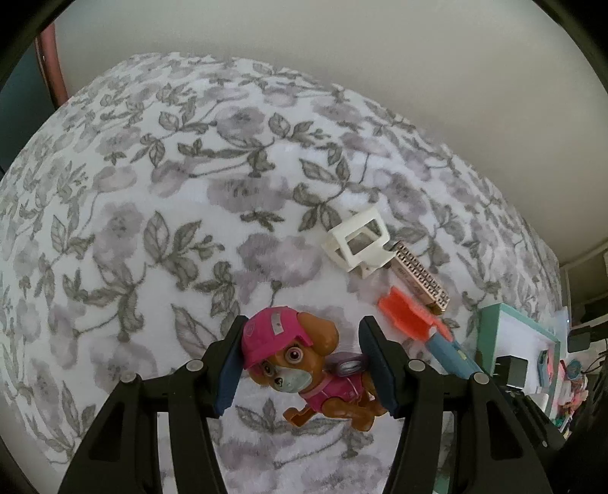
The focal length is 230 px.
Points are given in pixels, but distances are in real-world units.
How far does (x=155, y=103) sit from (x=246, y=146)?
0.188 m

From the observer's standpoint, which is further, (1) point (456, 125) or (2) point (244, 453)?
(1) point (456, 125)

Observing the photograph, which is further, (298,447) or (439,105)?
(439,105)

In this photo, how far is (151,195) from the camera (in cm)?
18.4

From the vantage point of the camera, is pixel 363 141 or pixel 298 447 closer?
pixel 298 447

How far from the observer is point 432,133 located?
1.092 ft

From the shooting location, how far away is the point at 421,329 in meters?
0.170

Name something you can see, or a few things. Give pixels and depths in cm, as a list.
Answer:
- pink cap (269, 334): 9.0 cm
- floral-patterned plush blanket (160, 213): 18.0 cm

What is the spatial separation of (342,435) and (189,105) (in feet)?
1.351

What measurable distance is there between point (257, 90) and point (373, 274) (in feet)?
0.984

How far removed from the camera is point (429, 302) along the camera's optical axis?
19.5cm

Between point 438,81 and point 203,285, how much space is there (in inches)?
17.77

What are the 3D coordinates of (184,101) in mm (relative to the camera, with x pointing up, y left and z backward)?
(227, 169, -242)

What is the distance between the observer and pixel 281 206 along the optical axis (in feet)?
0.673

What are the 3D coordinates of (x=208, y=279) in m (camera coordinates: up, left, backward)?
(-0.014, 0.074, -0.172)

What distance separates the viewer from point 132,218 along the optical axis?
173 mm

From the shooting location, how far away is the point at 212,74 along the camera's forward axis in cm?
27.6

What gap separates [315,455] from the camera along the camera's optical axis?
0.455 feet
